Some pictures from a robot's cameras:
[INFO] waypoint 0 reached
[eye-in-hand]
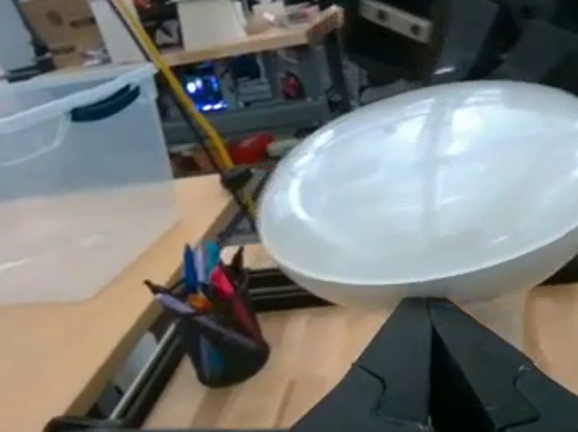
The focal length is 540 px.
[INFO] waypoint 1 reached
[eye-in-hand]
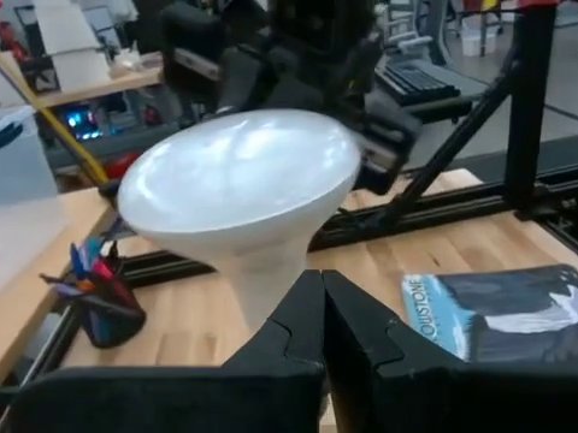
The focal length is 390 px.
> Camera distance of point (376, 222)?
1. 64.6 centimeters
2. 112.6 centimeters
1
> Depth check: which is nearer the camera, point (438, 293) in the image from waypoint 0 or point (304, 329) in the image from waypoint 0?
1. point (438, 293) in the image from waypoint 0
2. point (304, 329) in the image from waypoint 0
1
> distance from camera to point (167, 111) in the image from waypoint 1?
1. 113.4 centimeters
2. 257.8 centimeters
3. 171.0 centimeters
2
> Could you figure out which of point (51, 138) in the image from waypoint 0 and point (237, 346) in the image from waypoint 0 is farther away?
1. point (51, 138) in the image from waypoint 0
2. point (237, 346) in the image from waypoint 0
1
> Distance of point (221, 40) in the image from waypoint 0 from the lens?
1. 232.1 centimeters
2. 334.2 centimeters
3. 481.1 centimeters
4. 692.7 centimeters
1
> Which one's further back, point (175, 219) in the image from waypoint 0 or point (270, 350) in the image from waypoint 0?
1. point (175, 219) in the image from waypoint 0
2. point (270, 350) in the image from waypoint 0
1
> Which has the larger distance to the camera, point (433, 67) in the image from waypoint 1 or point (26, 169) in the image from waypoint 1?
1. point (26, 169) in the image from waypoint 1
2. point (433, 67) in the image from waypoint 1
2
